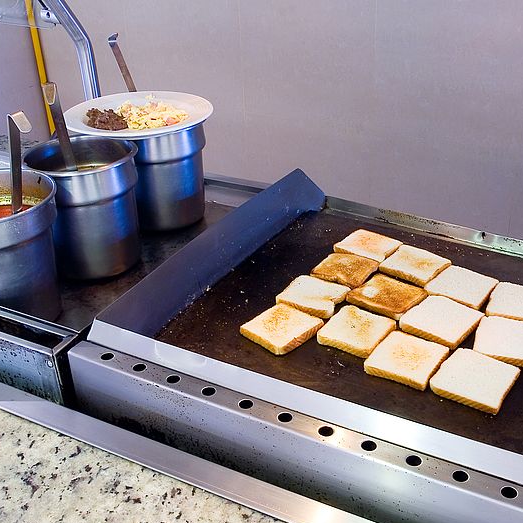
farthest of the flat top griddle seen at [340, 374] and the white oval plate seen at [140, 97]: The white oval plate.
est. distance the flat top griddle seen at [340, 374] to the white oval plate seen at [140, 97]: 0.6 metres.
